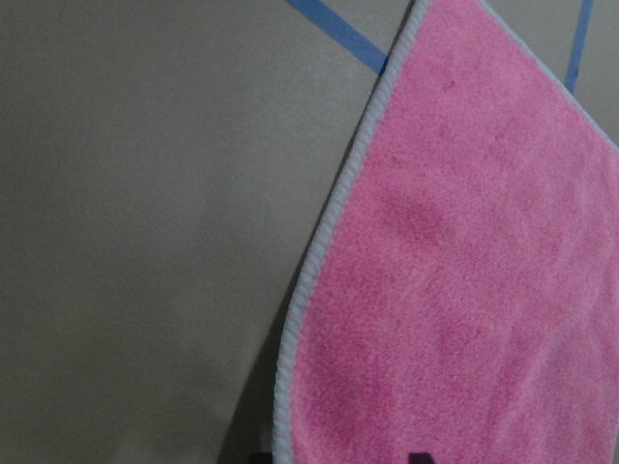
Behind the spot at pixel (92, 100), at a greater camera distance, sits the spot at pixel (421, 232), by 0.060m.
Looking through the camera, the towel seen at (465, 271) is about 0.206m away.
From the camera's viewpoint, the closer of the spot at pixel (494, 23) and the spot at pixel (14, 407) is the spot at pixel (14, 407).
